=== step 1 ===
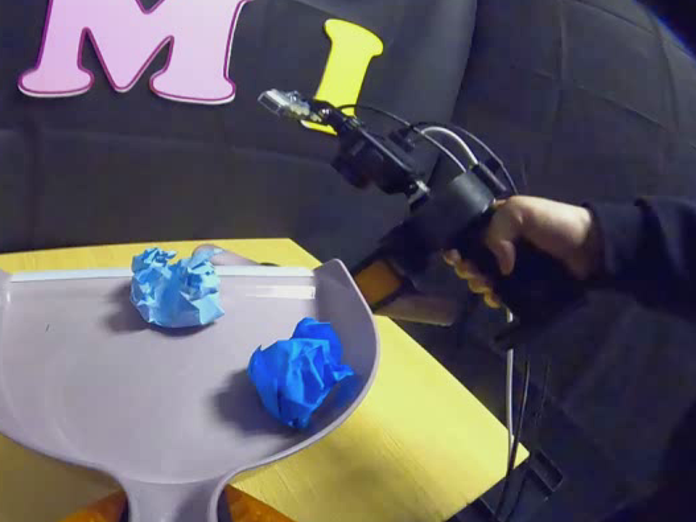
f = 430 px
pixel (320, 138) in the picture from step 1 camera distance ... 67 centimeters
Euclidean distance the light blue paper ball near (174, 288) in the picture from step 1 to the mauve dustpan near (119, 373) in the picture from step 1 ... 5 centimeters
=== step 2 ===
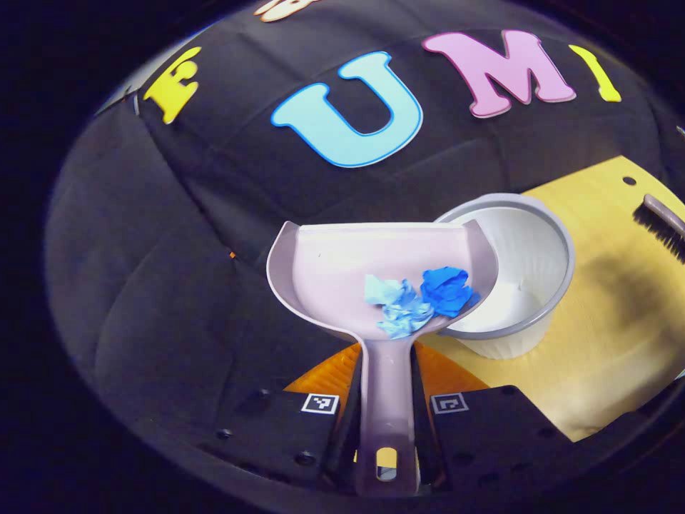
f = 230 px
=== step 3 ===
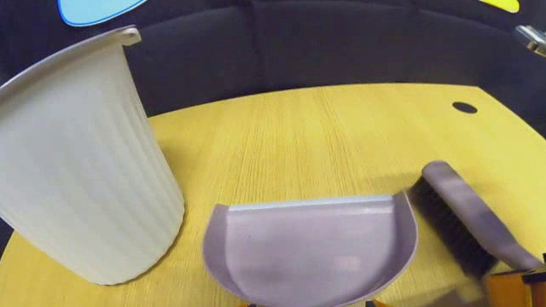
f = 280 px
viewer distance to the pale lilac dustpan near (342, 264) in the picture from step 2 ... 19 centimeters
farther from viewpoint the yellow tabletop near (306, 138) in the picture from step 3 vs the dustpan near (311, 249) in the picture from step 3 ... the yellow tabletop
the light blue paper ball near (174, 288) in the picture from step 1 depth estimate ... 17 centimeters
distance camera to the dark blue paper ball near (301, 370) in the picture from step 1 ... 15 centimeters
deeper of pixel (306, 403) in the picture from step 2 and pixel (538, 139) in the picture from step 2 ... pixel (538, 139) in the picture from step 2
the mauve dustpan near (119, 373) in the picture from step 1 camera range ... 15 centimeters
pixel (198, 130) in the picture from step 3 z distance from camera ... 39 centimeters
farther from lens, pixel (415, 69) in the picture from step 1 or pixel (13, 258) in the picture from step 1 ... pixel (415, 69) in the picture from step 1
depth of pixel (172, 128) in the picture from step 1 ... 53 centimeters
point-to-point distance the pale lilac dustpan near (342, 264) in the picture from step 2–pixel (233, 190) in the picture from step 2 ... 49 centimeters
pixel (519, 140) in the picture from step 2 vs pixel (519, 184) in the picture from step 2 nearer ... pixel (519, 140) in the picture from step 2
